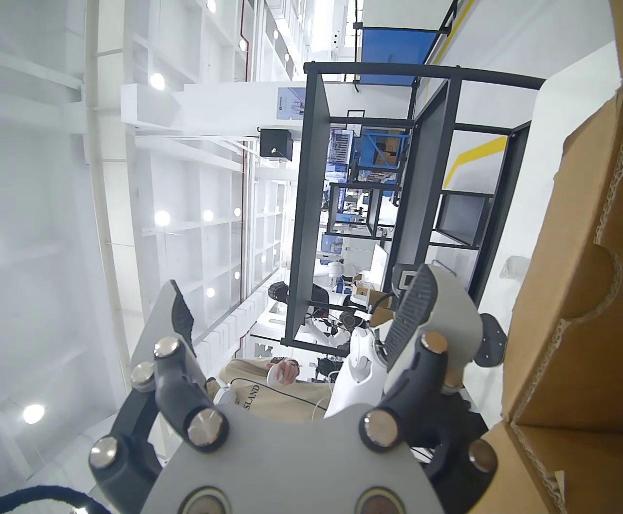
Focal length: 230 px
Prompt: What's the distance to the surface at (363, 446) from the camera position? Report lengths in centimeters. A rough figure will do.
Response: about 6 cm

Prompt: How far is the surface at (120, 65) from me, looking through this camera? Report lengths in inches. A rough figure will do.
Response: about 93 in

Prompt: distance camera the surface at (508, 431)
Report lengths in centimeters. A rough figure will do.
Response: about 16 cm

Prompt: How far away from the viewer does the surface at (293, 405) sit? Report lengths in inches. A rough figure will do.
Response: about 32 in

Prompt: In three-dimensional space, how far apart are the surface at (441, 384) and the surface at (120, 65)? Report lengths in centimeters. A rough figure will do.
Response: about 376 cm

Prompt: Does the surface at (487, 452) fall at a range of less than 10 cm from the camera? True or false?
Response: true

